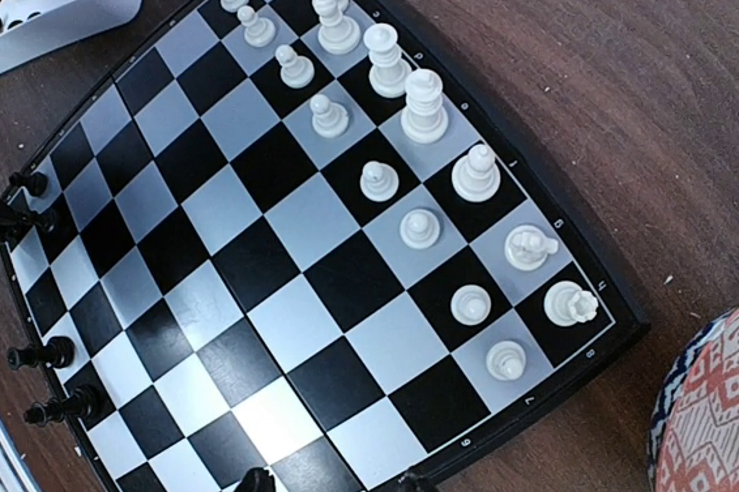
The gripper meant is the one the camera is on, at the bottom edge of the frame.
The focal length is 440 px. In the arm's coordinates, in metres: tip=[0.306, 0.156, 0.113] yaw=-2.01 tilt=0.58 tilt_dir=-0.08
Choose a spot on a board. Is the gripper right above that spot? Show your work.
Board: at (256, 319)
Going straight down, the gripper lands at: (382, 407)
Gap right in the picture ≈ -0.054 m
Gap up in the picture ≈ 0.038 m
Picture right, in the arm's axes = (cos(yaw), sin(yaw)) = (cos(-2.01), sin(-2.01)) = (-0.425, -0.905)
Picture up, in the arm's axes = (-sin(yaw), cos(yaw)) = (0.905, -0.425)
Move = gap right * picture right + gap up * picture up = -0.054 * (-0.425, -0.905) + 0.038 * (0.905, -0.425) = (0.057, 0.033) m
Goal = tip + move = (0.306, 0.156) + (0.057, 0.033) = (0.363, 0.189) m
Distance to move = sqrt(0.057^2 + 0.033^2) = 0.066 m
Lined up (within 0.02 m)? 0.066 >= 0.02, so no
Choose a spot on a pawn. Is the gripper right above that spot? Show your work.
Pawn: at (330, 119)
Going straight down, the gripper lands at: (382, 407)
Gap right in the picture ≈ -0.015 m
Gap up in the picture ≈ 0.120 m
Picture right, in the arm's axes = (cos(yaw), sin(yaw)) = (cos(-2.01), sin(-2.01)) = (-0.425, -0.905)
Picture up, in the arm's axes = (-sin(yaw), cos(yaw)) = (0.905, -0.425)
Move = gap right * picture right + gap up * picture up = -0.015 * (-0.425, -0.905) + 0.120 * (0.905, -0.425) = (0.115, -0.037) m
Goal = tip + move = (0.306, 0.156) + (0.115, -0.037) = (0.421, 0.119) m
Distance to move = sqrt(0.115^2 + (-0.037)^2) = 0.121 m
Lined up (within 0.02 m)? 0.121 >= 0.02, so no
